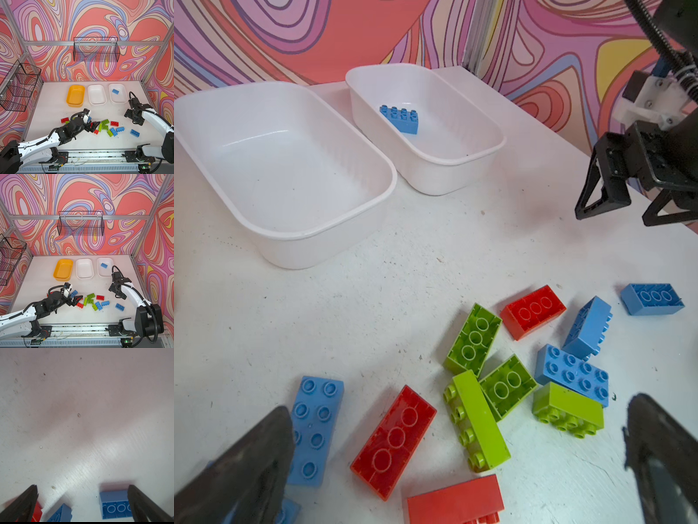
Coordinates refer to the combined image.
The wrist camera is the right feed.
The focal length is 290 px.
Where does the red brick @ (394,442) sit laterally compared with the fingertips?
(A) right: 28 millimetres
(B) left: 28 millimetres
B

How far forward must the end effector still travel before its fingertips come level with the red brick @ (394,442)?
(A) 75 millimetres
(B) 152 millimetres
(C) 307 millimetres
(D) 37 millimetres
A

